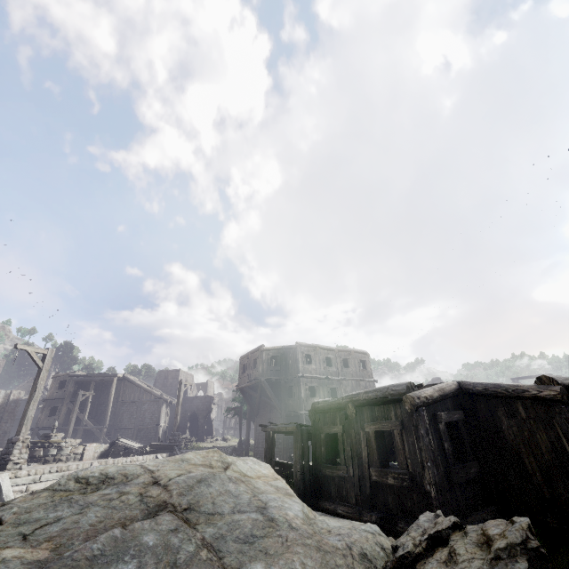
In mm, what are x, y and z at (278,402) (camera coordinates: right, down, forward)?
(-496, 10106, 24406)

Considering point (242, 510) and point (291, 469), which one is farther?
point (291, 469)

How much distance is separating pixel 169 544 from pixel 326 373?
23.8 metres

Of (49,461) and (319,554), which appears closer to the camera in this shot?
(319,554)

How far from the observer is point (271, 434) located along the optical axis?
489 inches

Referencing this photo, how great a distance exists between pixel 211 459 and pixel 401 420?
16.3 feet

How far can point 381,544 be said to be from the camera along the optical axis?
167 inches

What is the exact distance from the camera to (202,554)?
3145 mm

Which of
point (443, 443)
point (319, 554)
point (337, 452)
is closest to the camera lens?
point (319, 554)

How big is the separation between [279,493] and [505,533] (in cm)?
316

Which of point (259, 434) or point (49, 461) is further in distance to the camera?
point (259, 434)

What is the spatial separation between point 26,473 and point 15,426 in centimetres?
4575

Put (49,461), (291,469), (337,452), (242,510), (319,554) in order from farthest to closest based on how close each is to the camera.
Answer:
1. (49,461)
2. (291,469)
3. (337,452)
4. (242,510)
5. (319,554)

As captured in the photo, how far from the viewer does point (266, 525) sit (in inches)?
153

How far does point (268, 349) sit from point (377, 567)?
2261cm

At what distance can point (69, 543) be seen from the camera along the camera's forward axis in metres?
2.92

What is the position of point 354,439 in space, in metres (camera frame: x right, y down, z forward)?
(2.15, 4.78, 8.77)

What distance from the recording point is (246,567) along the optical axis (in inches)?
125

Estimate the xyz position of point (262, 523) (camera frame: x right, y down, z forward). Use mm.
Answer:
(-300, 3286, 3916)

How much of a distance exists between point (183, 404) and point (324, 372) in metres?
32.6

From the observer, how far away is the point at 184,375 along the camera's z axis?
167 feet

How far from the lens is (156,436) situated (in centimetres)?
3284

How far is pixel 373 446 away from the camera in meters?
8.08
